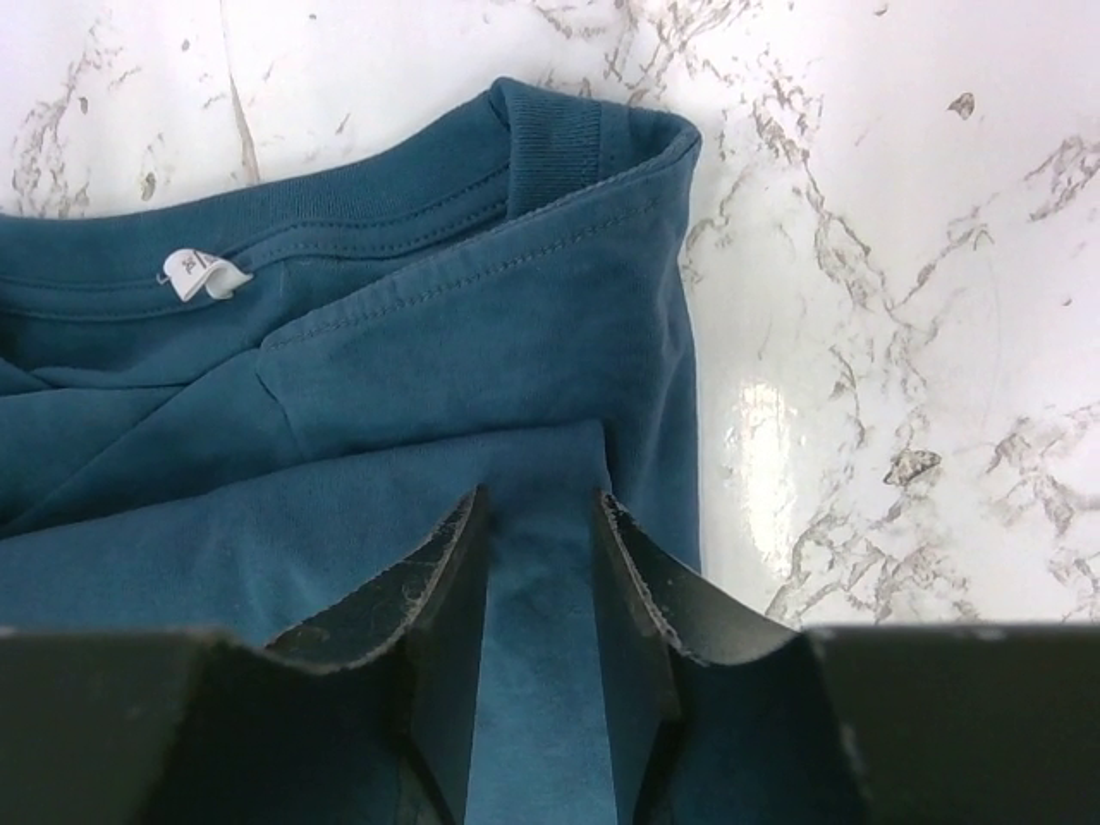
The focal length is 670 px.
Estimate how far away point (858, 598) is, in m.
0.165
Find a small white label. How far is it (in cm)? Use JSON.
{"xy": [193, 270], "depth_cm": 15.4}
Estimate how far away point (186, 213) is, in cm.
16.9
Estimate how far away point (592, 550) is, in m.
0.138
